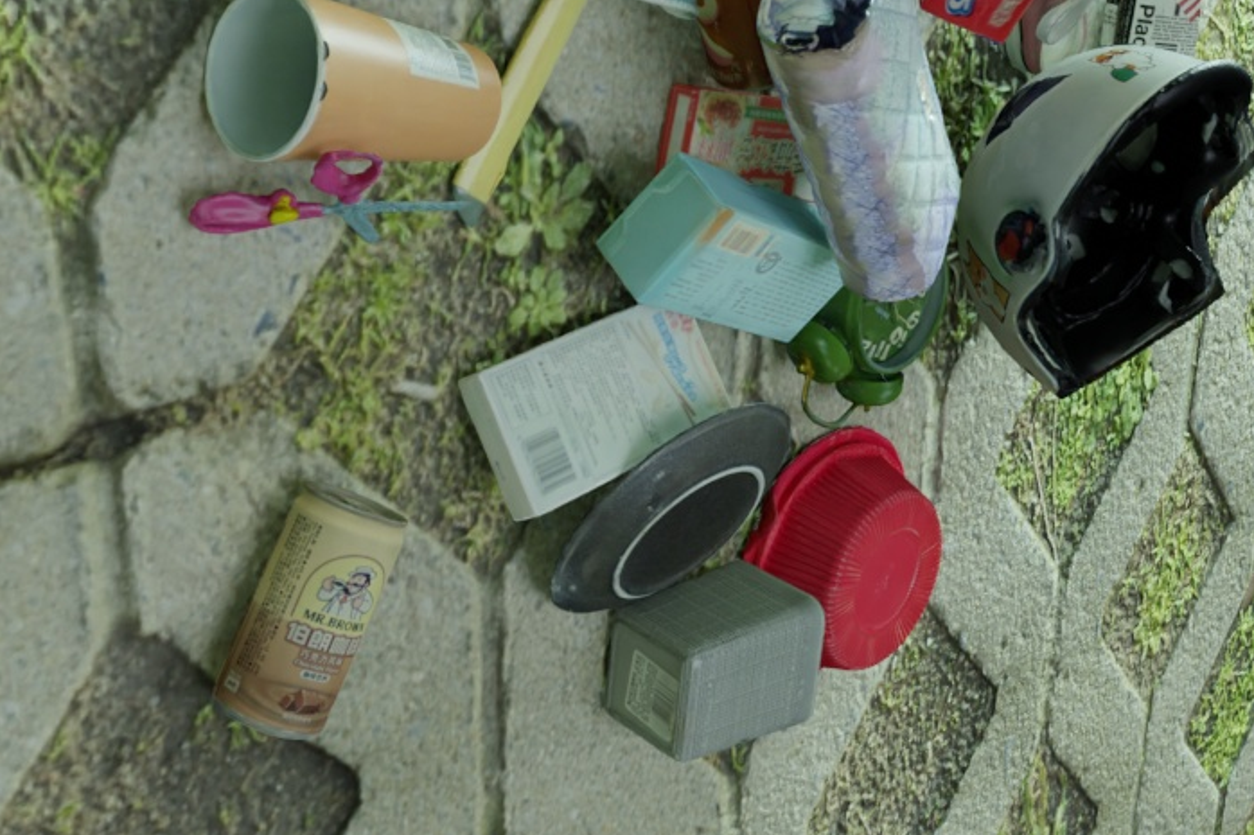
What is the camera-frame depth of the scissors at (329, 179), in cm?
76.0
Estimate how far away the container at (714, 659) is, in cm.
105.7
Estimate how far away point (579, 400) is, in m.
0.923
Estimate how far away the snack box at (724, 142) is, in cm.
101.4
